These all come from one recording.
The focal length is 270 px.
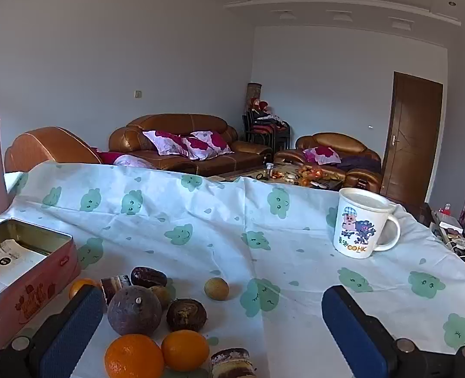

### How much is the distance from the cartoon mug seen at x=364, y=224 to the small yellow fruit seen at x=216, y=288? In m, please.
0.25 m

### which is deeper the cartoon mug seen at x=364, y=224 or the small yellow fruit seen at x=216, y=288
The cartoon mug

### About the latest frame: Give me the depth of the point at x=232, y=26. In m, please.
3.98 m

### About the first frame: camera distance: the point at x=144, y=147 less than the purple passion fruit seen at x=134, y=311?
No

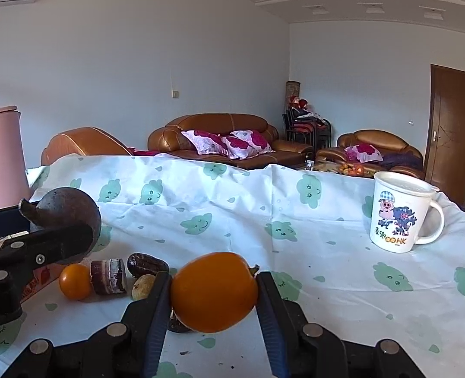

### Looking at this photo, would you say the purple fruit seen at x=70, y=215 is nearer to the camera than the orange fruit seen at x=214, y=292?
No

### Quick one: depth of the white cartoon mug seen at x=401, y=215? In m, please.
0.30 m

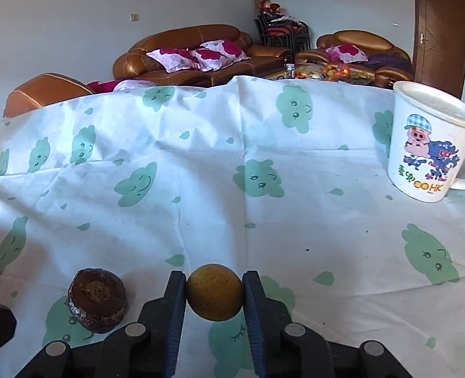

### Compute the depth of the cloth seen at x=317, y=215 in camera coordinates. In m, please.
0.21 m

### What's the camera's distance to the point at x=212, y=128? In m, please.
0.31 m

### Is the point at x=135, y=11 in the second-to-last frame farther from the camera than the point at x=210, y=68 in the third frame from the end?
No

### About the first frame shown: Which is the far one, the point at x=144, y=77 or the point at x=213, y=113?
The point at x=213, y=113

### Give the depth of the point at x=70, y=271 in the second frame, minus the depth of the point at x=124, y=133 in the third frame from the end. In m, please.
-2.40 m

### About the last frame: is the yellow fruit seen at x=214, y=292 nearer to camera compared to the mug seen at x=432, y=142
Yes

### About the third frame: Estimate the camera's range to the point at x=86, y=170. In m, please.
0.29 m

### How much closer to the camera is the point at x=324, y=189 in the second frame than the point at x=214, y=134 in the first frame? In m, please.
2.97 m

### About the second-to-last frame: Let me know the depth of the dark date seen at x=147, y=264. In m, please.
0.23 m

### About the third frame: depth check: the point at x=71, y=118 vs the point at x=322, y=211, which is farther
The point at x=71, y=118

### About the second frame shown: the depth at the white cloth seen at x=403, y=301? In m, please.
0.22 m

